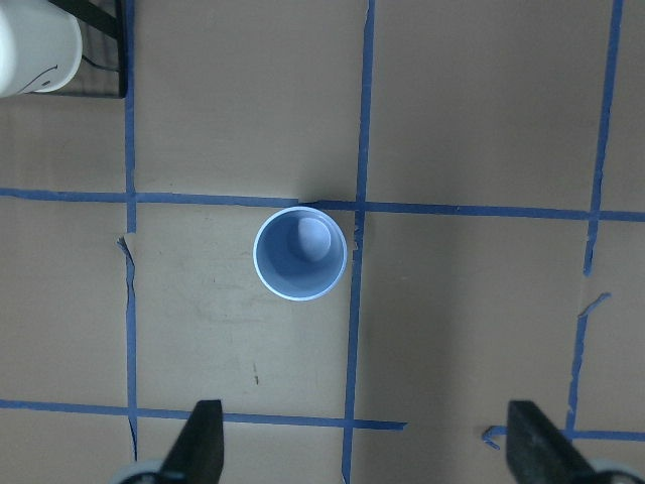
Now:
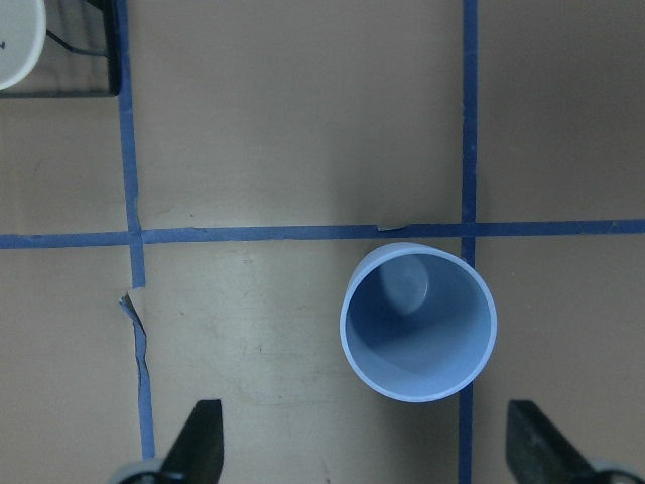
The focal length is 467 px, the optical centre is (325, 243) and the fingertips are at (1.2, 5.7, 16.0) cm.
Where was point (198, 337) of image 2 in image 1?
[170, 270]
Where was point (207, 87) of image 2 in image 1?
[186, 96]
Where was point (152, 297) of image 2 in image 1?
[140, 240]
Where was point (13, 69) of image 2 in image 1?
[60, 81]
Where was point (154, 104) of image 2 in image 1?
[149, 106]
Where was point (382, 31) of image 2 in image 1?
[308, 66]
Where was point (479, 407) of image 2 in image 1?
[363, 329]
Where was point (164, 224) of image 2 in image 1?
[151, 189]
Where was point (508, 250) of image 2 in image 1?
[386, 222]
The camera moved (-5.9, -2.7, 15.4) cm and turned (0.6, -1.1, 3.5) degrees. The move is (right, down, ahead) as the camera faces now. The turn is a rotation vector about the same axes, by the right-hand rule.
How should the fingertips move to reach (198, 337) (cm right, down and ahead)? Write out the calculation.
In image 1: (170, 270)
Lens distortion: small
Corrected for the turn = (170, 270) rotated by (-0.6, 1.1, -3.5) degrees = (182, 284)
Disparity in y = 284 - 337 = -53 px
Pixels from centre = 284 - 243 = 41 px
Depth = (focal length · move down - pixels from centre · move ahead) / disparity = (467 · (-2.7) - 41 · 15.4) / (-53) = (-1260.9 - 631.4) / (-53) = -1892.3 / (-53) = 35.7 cm
Right of the camera = (x - centre x) · depth / focal length = (198 - 325) · 35.7 / 467 = -9.7 cm
Down from the camera = (y - centre y) · depth / focal length = (337 - 243) · 35.7 / 467 = 7.2 cm
Offset = (right, down, depth) - fingertips = (-9.7, 7.2, 35.7) - (1.2, 5.7, 16.0) = (-10.9, 1.5, 19.7) cm
Between the fingers? no
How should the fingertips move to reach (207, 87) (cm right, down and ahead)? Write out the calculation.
In image 1: (186, 96)
Lens distortion: small
Corrected for the turn = (186, 96) rotated by (-0.6, 1.1, -3.5) degrees = (188, 111)
Disparity in y = 111 - 87 = 24 px
Pixels from centre = 111 - 243 = -132 px
Depth = (focal length · move down - pixels from centre · move ahead) / disparity = (467 · (-2.7) - (-132) · 15.4) / 24 = (-1260.9 - (-2032.8)) / 24 = 771.9 / 24 = 32.2 cm
Right of the camera = (x - centre x) · depth / focal length = (207 - 325) · 32.2 / 467 = -8.1 cm
Down from the camera = (y - centre y) · depth / focal length = (87 - 243) · 32.2 / 467 = -10.8 cm
Offset = (right, down, depth) - fingertips = (-8.1, -10.8, 32.2) - (1.2, 5.7, 16.0) = (-9.3, -16.5, 16.2) cm
Between the fingers? no
